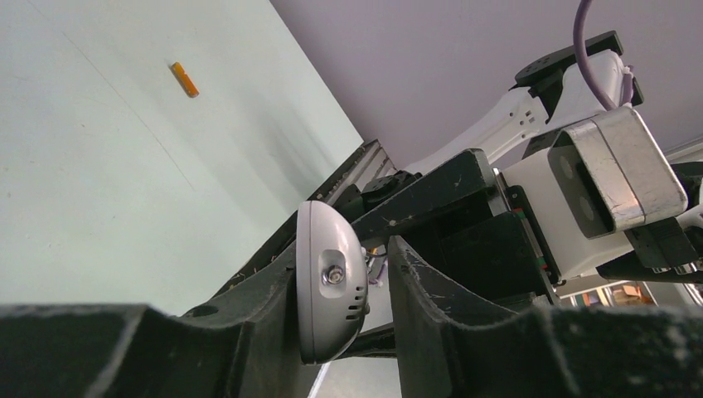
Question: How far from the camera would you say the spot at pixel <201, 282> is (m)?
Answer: Estimated at 0.341 metres.

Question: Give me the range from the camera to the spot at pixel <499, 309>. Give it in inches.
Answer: Somewhere near 3.0 inches.

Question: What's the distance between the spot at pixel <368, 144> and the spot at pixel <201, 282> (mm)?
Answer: Approximately 514 millimetres.

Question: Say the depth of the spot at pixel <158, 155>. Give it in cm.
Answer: Its depth is about 36.1 centimetres.

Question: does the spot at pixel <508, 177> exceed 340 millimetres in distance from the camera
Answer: No.

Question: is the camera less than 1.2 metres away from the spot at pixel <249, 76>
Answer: Yes.

